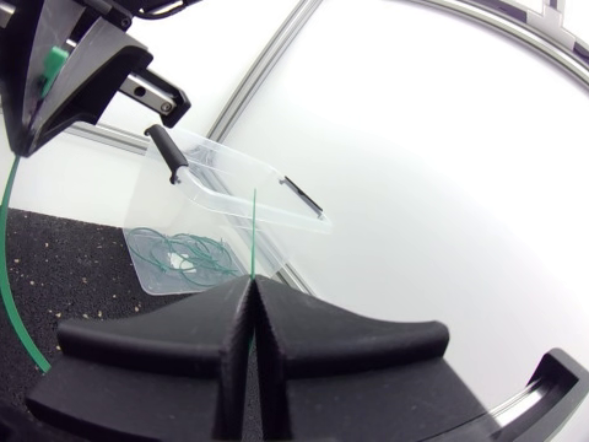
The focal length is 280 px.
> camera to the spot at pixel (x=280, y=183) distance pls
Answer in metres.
It's roughly 0.53m from the lens.
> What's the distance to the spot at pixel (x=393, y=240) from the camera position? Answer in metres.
The spot at pixel (x=393, y=240) sits about 0.51m away.
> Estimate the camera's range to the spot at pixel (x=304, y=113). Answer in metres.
Roughly 0.67m from the viewpoint.
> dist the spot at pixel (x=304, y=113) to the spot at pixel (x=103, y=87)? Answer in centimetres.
I get 62cm.
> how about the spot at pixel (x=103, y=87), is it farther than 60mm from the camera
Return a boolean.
true
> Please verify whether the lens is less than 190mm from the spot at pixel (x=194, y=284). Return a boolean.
false
